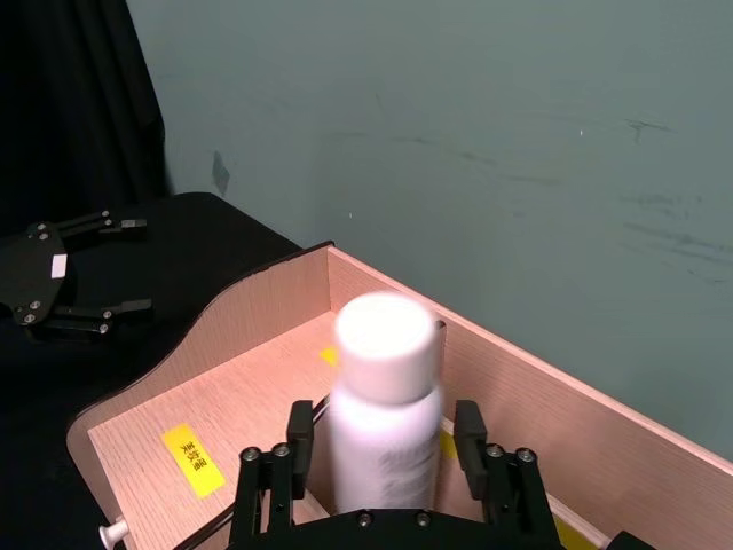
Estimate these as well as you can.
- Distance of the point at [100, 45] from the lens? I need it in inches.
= 30.2
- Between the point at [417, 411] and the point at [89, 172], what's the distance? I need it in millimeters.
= 914
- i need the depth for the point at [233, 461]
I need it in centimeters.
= 23.1
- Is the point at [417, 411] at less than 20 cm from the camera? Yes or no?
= Yes.
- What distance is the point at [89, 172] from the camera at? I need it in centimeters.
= 85.3
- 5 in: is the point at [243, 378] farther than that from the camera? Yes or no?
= Yes.
